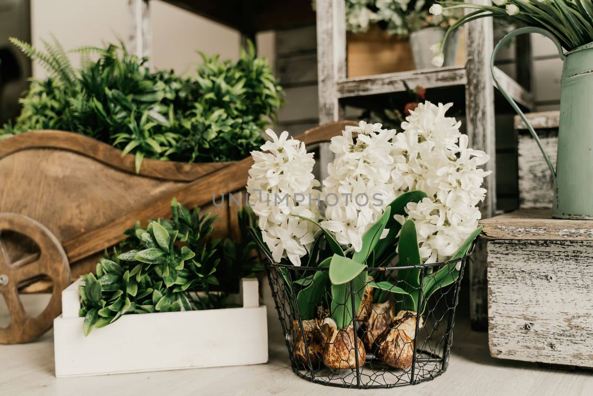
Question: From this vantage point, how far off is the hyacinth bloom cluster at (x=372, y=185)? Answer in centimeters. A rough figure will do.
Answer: roughly 79 centimeters

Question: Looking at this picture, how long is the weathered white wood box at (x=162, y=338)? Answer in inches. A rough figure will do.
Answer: roughly 10 inches

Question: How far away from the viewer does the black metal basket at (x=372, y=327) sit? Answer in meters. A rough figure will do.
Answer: roughly 0.90 meters

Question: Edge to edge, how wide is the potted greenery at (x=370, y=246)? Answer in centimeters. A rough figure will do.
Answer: roughly 25 centimeters

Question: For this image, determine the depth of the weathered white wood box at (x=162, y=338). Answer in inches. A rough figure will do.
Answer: roughly 36 inches

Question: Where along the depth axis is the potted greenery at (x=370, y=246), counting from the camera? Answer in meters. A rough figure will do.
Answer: roughly 0.82 meters

